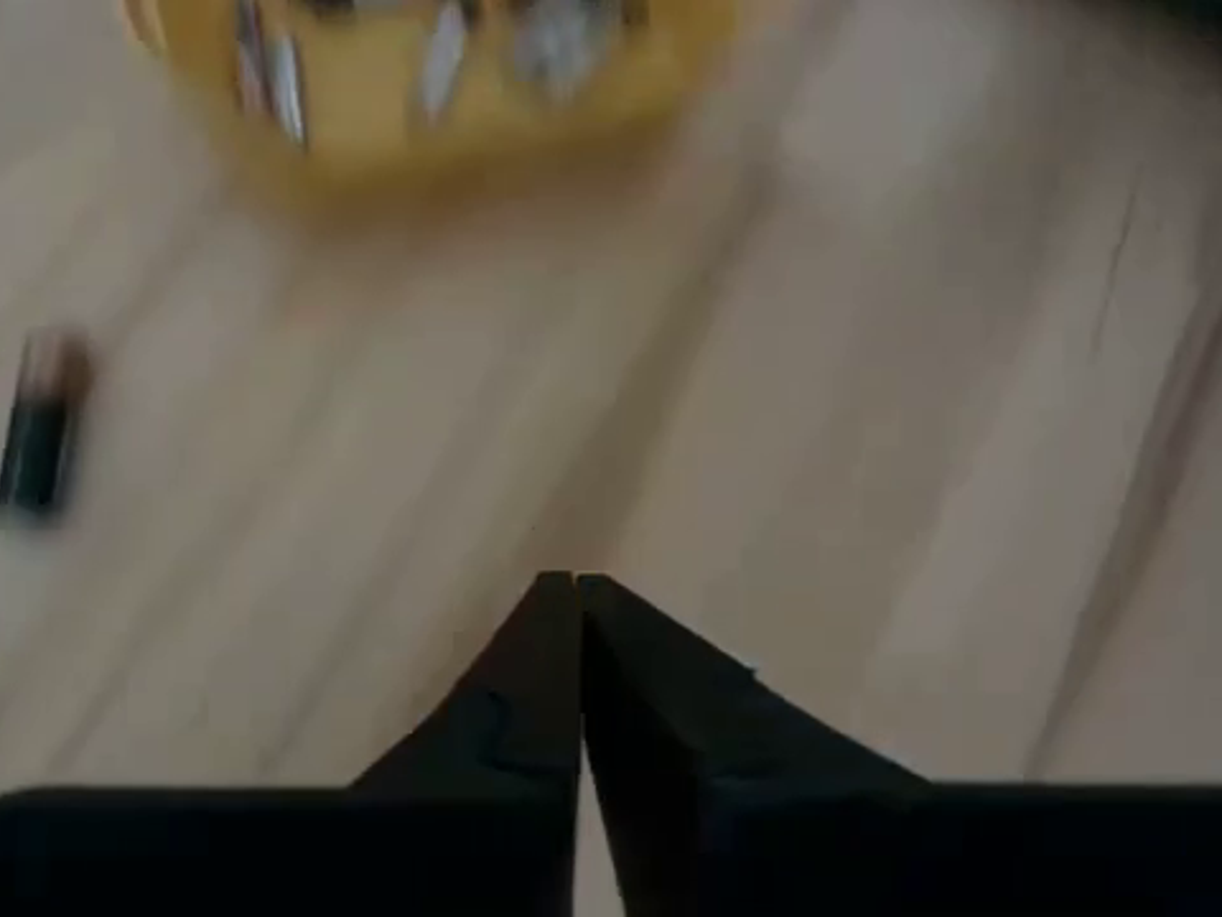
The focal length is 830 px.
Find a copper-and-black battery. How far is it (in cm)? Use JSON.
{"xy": [54, 368], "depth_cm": 20.5}
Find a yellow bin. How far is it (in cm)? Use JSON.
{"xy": [378, 151], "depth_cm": 19.1}
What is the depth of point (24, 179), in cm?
22.0
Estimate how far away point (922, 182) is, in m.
0.24
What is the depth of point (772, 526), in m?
0.21
